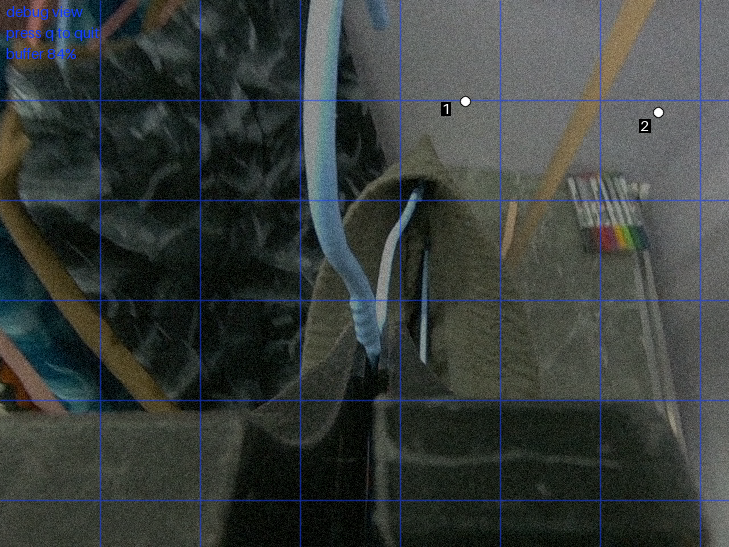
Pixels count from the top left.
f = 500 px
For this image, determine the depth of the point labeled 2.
~65.1 cm

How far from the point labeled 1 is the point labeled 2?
~26.8 cm

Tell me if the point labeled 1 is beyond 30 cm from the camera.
yes

